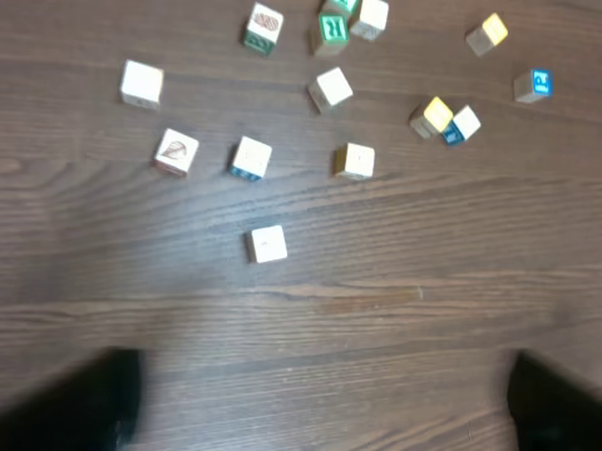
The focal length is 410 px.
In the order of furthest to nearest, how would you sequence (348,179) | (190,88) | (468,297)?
(468,297)
(348,179)
(190,88)

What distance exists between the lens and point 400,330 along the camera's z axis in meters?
0.45

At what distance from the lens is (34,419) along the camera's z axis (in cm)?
6.2

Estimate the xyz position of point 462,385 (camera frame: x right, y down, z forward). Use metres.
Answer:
(0.191, 0.189, 0.475)

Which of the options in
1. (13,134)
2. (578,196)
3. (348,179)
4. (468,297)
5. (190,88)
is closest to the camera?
(13,134)

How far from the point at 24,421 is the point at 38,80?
1.267ft

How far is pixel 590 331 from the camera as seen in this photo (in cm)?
54.6

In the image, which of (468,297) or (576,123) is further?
(576,123)

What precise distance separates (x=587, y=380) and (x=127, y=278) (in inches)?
23.39

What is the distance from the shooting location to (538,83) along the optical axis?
507 mm

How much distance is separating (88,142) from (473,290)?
445mm

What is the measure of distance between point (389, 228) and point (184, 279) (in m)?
0.23

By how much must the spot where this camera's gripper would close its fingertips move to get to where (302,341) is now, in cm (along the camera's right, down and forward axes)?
(0.1, 8.5, 32.3)

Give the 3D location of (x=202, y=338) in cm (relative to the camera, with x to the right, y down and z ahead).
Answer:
(-9.3, 10.8, 38.7)

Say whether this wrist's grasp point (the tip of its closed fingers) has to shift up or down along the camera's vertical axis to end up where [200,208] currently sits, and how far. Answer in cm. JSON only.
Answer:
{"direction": "up", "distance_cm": 5.0}

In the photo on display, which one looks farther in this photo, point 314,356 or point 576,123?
point 576,123

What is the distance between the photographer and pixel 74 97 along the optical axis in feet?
1.21

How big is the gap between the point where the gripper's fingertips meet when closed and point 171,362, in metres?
0.32

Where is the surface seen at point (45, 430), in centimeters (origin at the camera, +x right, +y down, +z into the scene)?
(-3.9, 3.1, 6.2)

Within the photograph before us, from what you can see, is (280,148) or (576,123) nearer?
(280,148)

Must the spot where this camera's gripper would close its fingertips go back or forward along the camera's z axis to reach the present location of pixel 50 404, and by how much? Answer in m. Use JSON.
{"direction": "back", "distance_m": 0.029}

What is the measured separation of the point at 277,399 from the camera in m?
0.41

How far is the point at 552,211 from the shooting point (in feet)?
1.77

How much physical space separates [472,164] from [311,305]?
0.27 metres

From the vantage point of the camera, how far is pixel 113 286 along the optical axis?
0.37m

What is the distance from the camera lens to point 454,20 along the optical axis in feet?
1.68

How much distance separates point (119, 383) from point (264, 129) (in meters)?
0.36
